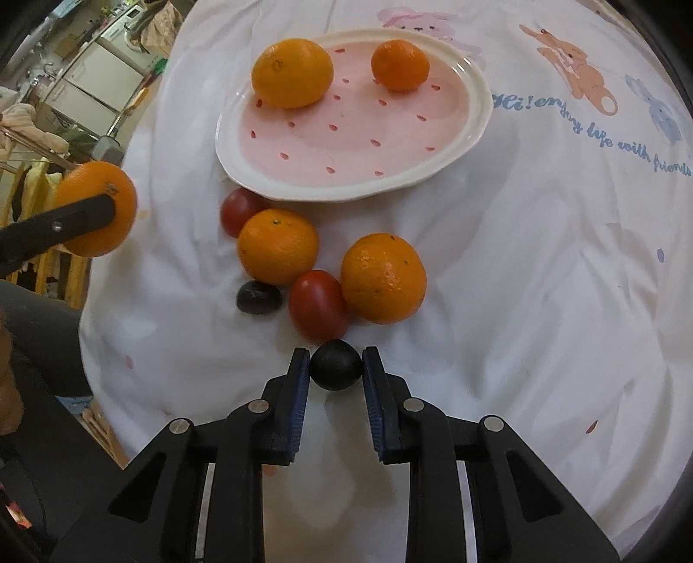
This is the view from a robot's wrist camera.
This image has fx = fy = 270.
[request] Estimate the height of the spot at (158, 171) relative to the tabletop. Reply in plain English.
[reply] It's 3.7 cm up.
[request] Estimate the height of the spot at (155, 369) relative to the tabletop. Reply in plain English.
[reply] It's 1.8 cm up.
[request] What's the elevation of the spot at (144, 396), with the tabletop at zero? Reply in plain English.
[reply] Its height is 1.9 cm.
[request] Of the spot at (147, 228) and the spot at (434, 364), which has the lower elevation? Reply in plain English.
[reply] The spot at (434, 364) is lower.
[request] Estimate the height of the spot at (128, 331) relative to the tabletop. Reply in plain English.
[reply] Its height is 2.4 cm.
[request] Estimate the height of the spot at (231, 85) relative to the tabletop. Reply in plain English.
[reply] Its height is 3.2 cm.
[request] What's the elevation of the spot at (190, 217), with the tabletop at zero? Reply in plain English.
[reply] Its height is 1.7 cm.
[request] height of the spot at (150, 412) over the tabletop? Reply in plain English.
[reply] It's 1.7 cm up.
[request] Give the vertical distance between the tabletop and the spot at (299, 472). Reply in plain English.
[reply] It's 0.0 cm up.
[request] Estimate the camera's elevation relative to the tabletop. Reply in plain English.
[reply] The camera is at 13.4 cm.
